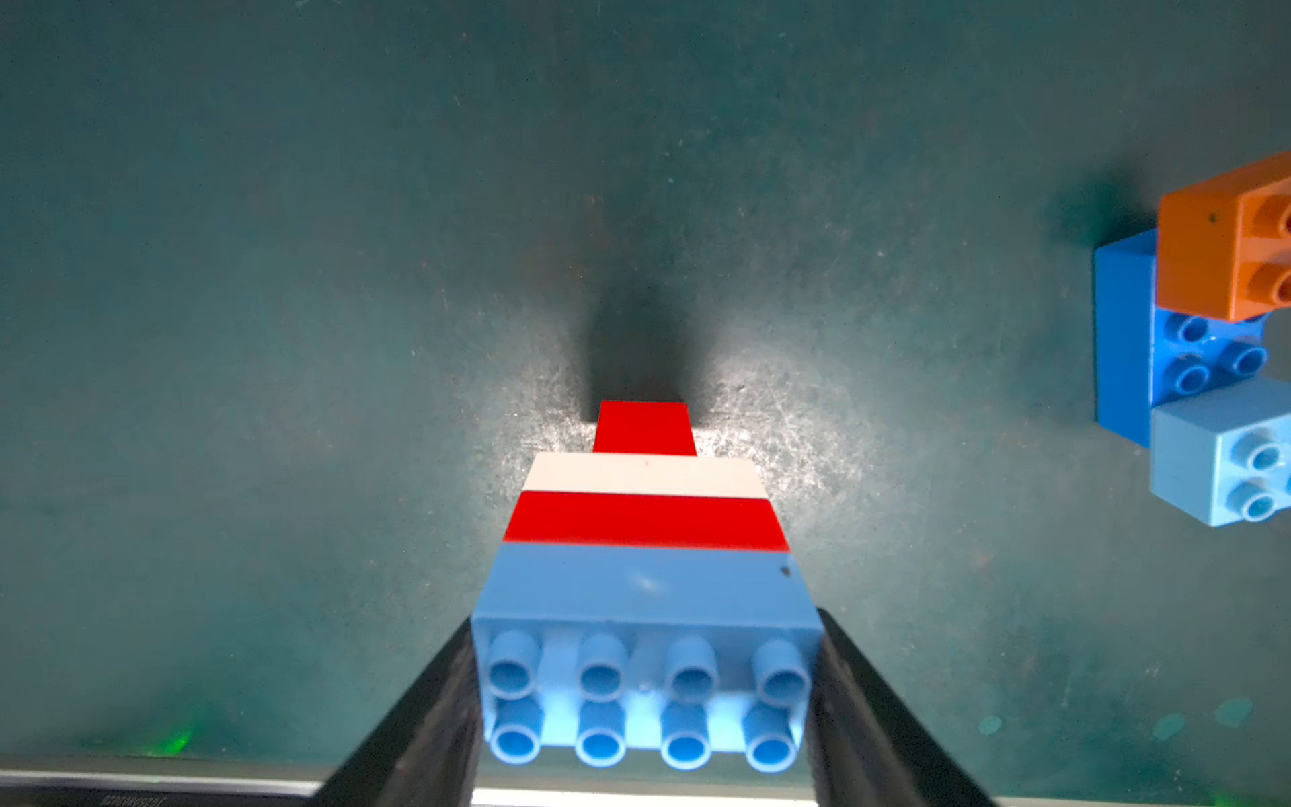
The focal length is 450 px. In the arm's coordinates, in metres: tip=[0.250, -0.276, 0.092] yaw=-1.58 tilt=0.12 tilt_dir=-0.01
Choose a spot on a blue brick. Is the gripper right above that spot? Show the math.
Blue brick: at (1167, 357)
Where the gripper would land: (640, 649)
Offset right in the image ≈ 0.160 m
Offset up in the image ≈ 0.043 m
Image right, in the arm's axes = (cos(yaw), sin(yaw)) = (cos(-1.58), sin(-1.58)) = (-0.009, -1.000)
Image up, in the arm's axes = (-sin(yaw), cos(yaw)) = (1.000, -0.009)
Move = offset right × image right + offset up × image up = 0.160 × (-0.009, -1.000) + 0.043 × (1.000, -0.009) = (0.042, -0.160) m
Target = tip + move = (0.250, -0.276) + (0.042, -0.160) = (0.292, -0.436) m
Length of the move = √(0.042² + (-0.160)²) = 0.165 m
Lined up (within 0.02 m)? 0.165 ≥ 0.02, so no
